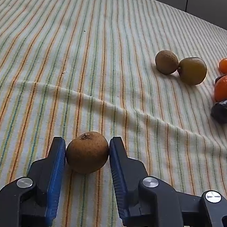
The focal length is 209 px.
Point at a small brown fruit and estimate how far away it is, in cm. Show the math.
Position in the image: (87, 151)
Edge pixels: (79, 134), (96, 171)
Size in the image = sqrt((96 - 79)^2 + (171 - 134)^2) = 41 px
Actual size ≈ 2.4 cm
Distance from the camera = focal length * actual size / size in the image = 209 * 2.4 / 41 = 12.2 cm
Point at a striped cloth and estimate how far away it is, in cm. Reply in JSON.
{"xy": [40, 53], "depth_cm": 19.6}
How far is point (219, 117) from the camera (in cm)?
17.7
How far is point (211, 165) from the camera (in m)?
0.146
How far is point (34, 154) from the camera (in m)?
0.127
